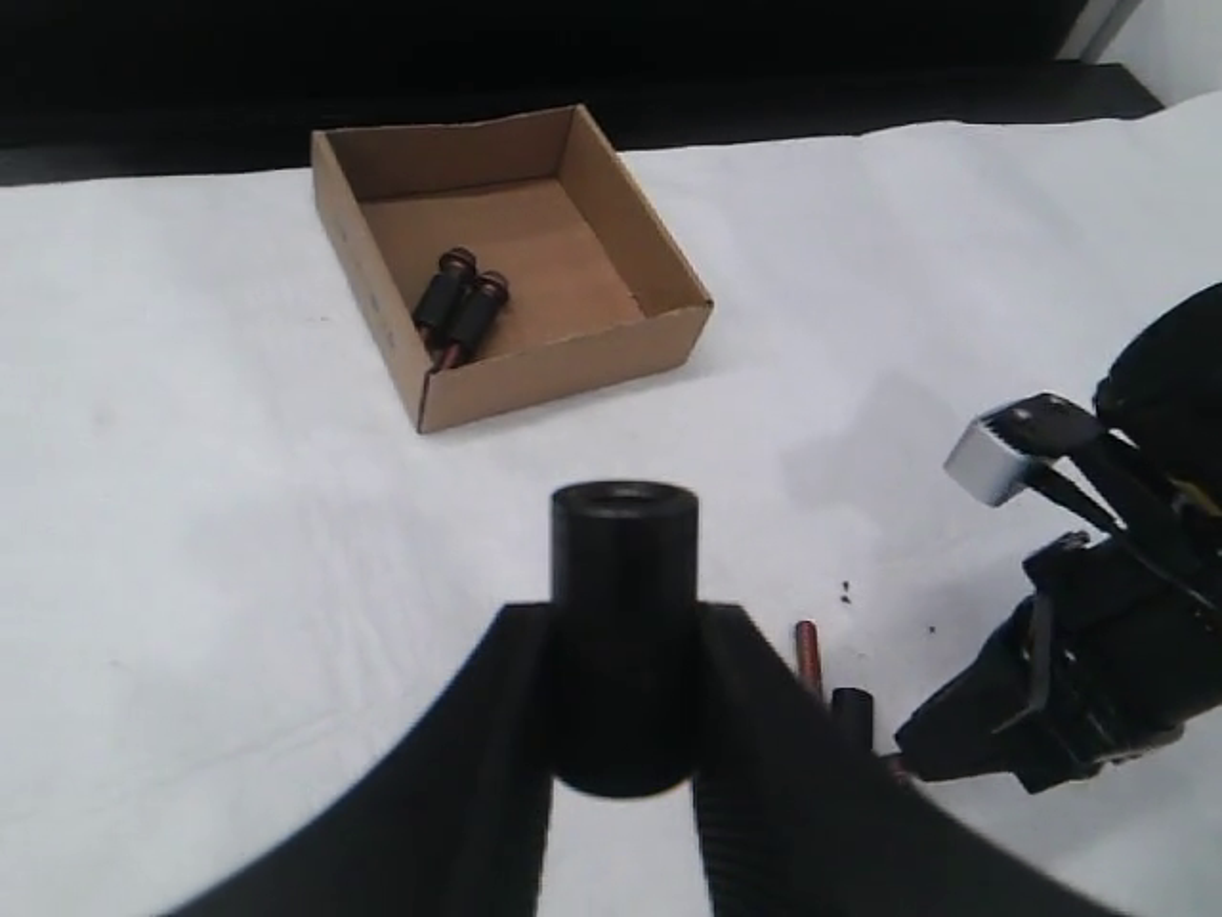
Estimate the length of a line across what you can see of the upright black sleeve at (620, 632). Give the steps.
Actual size ≈ 3.7 cm
Endpoints: (620, 480), (620, 797)
Apparent size = 797 - 480 = 317 px
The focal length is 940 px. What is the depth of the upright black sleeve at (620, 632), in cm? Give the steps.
Depth = focal length × actual size / apparent size = 940 × 3.7 / 317 = 11.0 cm
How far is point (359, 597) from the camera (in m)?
0.379
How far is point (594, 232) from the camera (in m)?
0.527
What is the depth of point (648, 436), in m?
0.460
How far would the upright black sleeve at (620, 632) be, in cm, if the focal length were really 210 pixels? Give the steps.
Depth = focal length × actual size / apparent size = 210 × 3.7 / 317 = 2.5 cm
